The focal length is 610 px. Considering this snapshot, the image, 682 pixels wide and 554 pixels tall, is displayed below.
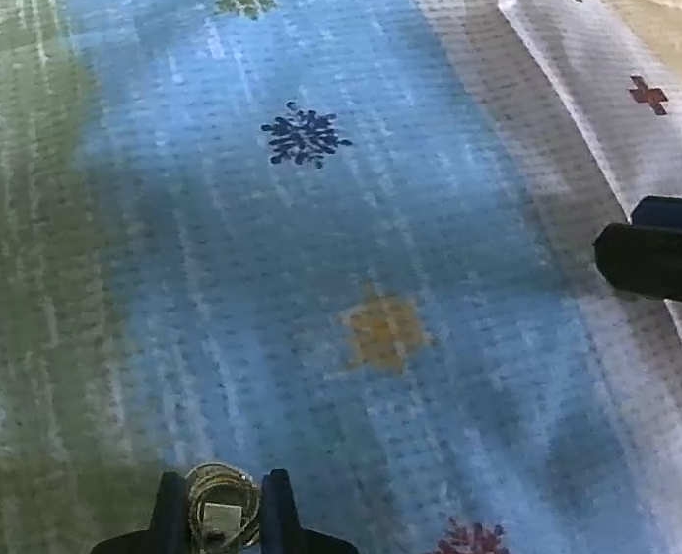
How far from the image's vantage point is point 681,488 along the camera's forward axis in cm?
14.3

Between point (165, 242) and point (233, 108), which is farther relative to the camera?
point (233, 108)

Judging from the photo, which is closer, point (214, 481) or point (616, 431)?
point (214, 481)

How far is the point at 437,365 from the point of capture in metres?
0.142

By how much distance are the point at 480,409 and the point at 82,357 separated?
0.093 m

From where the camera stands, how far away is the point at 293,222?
152 mm

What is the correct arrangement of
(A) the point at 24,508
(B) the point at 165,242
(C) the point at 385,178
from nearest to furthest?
(A) the point at 24,508 < (B) the point at 165,242 < (C) the point at 385,178

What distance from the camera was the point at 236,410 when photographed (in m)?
0.127

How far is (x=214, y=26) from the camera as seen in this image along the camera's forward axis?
177 mm

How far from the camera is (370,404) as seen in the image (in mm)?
134

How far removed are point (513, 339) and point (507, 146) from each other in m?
0.062

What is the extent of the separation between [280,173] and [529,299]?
7.3 centimetres

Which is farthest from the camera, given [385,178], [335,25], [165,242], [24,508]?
[335,25]

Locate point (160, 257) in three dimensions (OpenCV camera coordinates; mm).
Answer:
(-43, -5, 140)

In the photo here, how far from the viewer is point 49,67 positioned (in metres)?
0.160

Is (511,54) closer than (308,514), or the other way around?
(308,514)

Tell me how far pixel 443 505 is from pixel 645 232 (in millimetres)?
86

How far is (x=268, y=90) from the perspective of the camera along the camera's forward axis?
0.169m

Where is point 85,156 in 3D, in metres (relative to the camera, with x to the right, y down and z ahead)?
(-0.066, -0.033, 0.148)

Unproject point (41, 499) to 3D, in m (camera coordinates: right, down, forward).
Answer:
(-0.060, 0.045, 0.107)

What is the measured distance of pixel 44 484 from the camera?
0.356 feet

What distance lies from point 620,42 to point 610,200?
0.090 metres

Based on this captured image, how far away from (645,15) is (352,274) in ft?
0.685
